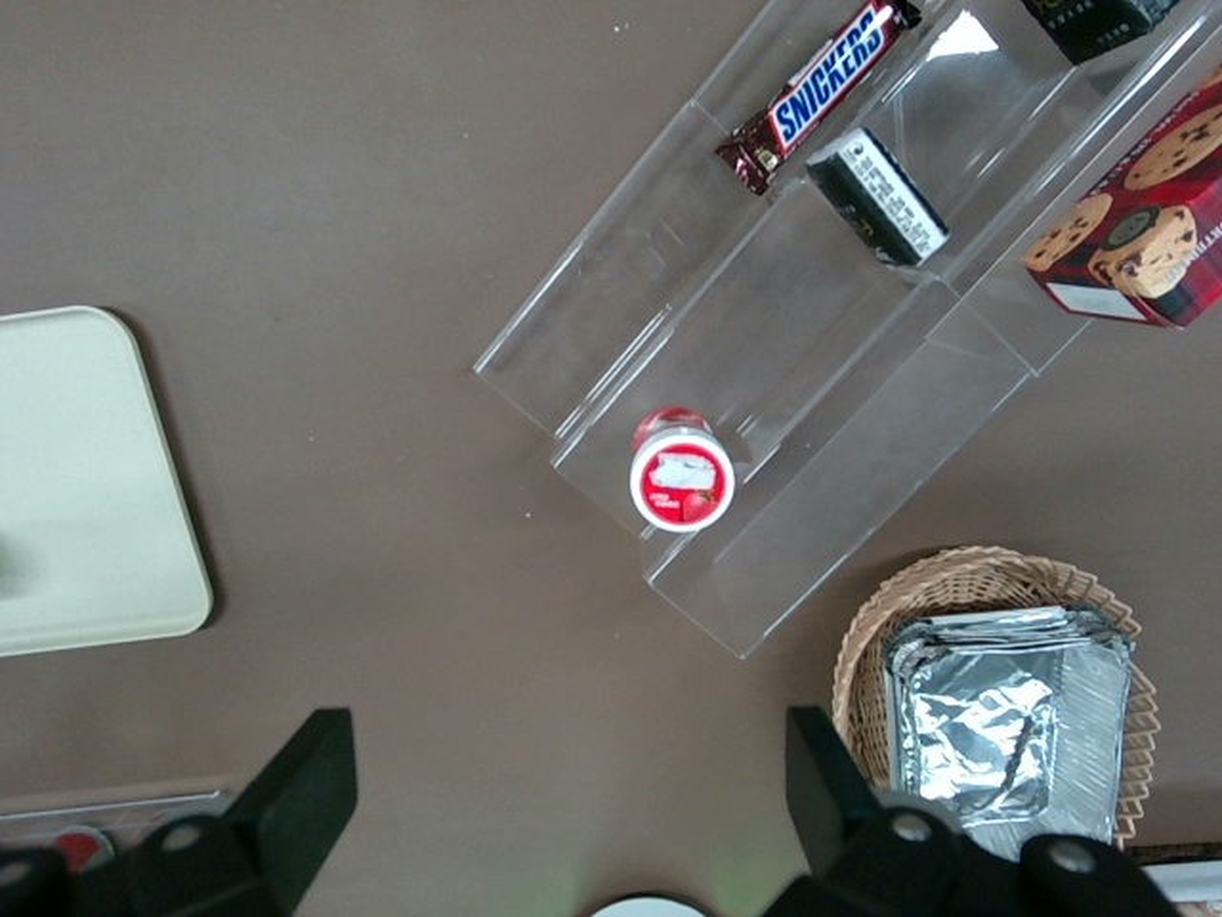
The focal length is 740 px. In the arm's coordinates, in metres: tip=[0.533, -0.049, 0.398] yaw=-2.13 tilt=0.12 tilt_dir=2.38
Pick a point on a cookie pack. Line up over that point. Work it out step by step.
Cookie pack: pixel (1135, 253)
Going straight down, the gripper lands at: (621, 397)
Offset right in the picture ≈ 0.219 m
Offset up in the picture ≈ 0.095 m
Picture right, in the arm's axes = (cos(yaw), sin(yaw)) = (cos(-2.13), sin(-2.13)) = (-0.531, -0.848)
Picture up, in the arm's axes = (-sin(yaw), cos(yaw)) = (0.848, -0.531)
Move = offset right × picture right + offset up × picture up = 0.219 × (-0.531, -0.848) + 0.095 × (0.848, -0.531) = (-0.036, -0.236) m
New position = tip + move = (0.533, -0.049) + (-0.036, -0.236) = (0.497, -0.285) m
Distance to move = √((-0.036)² + (-0.236)²) = 0.239 m
Lined up before moving (within 0.02 m)? 0.239 ≥ 0.02, so no
